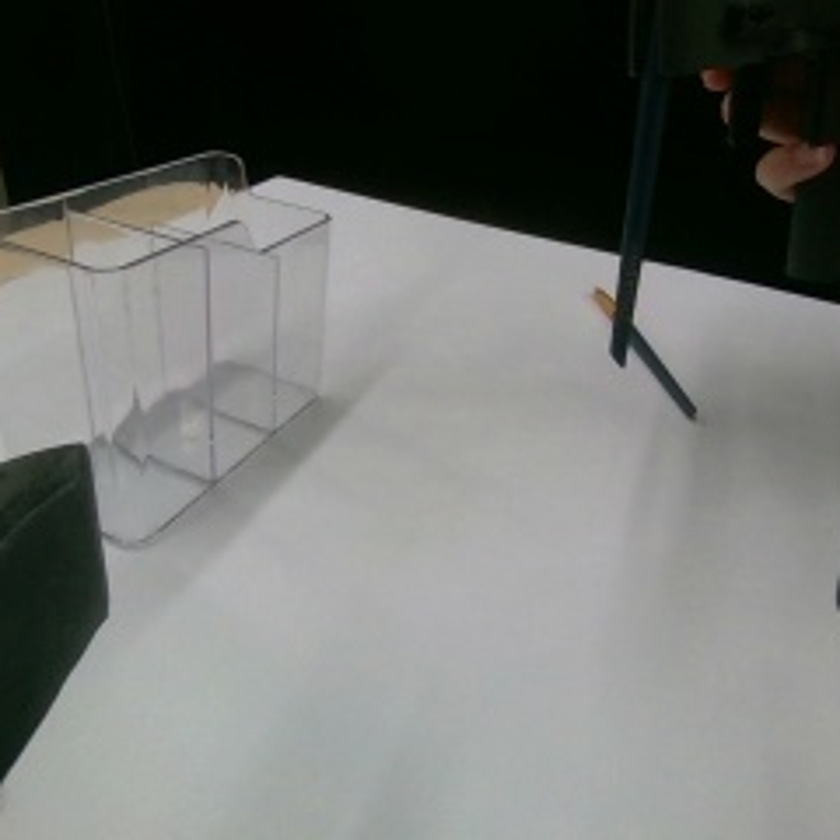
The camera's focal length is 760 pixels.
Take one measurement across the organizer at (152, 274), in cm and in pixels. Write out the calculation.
True span ≈ 11.9 cm
Edge pixels: (127, 177), (206, 490)
Apparent span = √((206 − 127)² + (490 − 177)²) = 323 px
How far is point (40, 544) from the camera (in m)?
0.074
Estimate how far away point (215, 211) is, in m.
0.320
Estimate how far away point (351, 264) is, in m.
0.497
